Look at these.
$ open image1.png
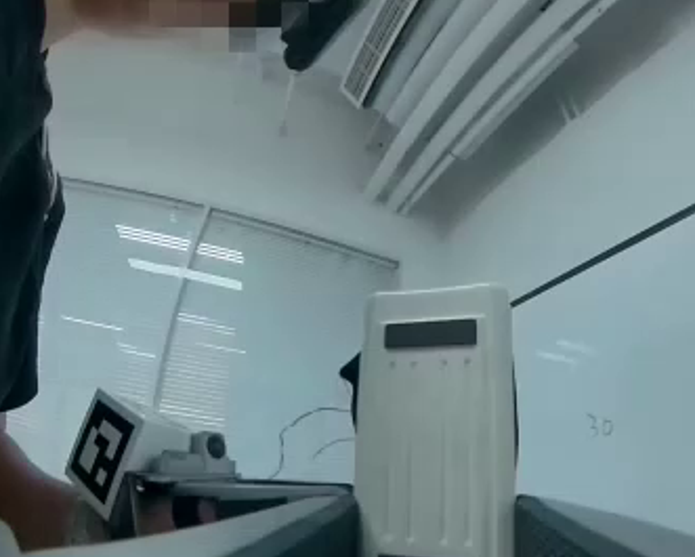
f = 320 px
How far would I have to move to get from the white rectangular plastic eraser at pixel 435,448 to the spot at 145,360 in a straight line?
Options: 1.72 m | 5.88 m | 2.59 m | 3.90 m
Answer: 1.72 m
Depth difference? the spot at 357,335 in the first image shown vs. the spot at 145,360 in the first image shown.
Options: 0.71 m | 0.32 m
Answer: 0.32 m
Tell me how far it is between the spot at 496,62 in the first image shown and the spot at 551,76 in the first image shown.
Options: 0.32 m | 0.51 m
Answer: 0.51 m
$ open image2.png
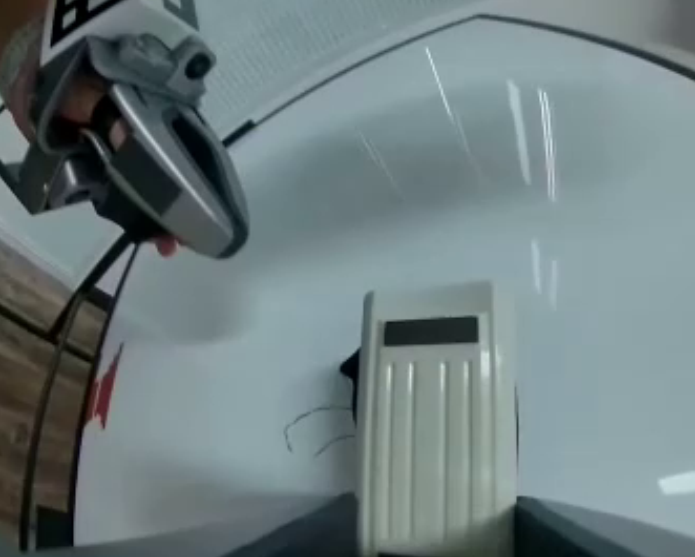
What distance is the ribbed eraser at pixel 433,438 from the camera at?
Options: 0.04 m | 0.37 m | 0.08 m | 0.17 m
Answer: 0.08 m
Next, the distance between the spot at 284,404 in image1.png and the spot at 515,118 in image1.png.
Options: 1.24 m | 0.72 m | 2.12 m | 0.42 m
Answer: 2.12 m
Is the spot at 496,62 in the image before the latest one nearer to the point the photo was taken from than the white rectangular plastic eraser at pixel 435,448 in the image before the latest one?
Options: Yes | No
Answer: No
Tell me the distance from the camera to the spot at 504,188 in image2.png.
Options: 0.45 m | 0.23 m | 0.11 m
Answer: 0.23 m
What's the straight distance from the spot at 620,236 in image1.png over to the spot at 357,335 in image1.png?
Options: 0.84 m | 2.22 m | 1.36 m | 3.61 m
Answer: 1.36 m
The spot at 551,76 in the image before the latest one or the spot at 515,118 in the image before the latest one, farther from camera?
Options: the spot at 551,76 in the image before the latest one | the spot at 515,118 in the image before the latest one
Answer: the spot at 515,118 in the image before the latest one
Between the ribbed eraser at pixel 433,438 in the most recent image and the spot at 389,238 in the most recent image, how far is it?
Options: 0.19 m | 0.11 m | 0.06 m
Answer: 0.19 m
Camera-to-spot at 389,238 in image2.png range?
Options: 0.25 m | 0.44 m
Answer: 0.25 m
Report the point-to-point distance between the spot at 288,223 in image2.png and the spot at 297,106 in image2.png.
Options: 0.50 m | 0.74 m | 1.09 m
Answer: 0.50 m
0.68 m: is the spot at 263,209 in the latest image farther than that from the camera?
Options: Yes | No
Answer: No
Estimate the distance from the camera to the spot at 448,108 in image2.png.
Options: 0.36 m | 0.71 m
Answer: 0.36 m
